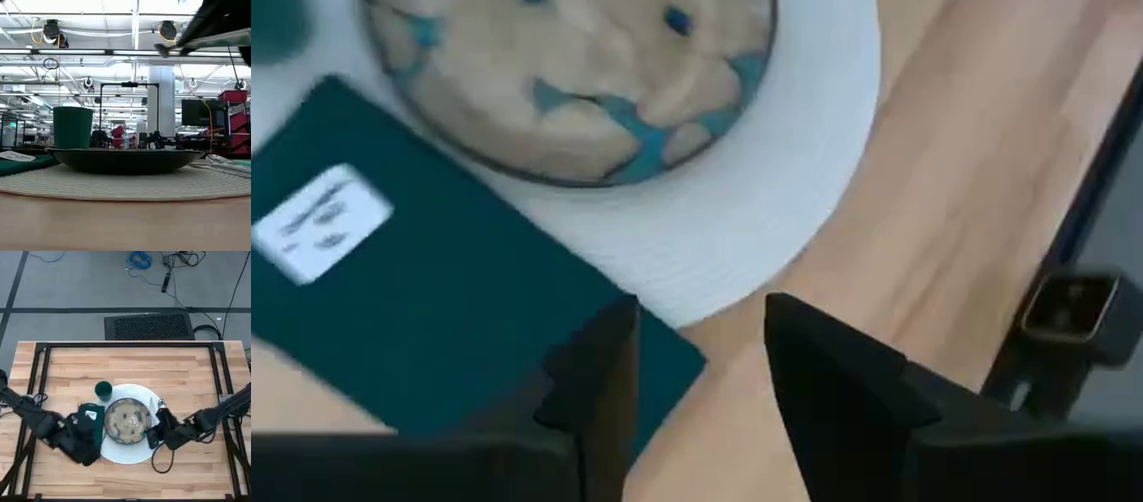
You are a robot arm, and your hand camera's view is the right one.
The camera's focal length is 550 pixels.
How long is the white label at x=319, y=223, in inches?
2.2

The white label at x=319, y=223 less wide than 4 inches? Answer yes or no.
Yes

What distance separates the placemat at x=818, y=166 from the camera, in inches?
12.6

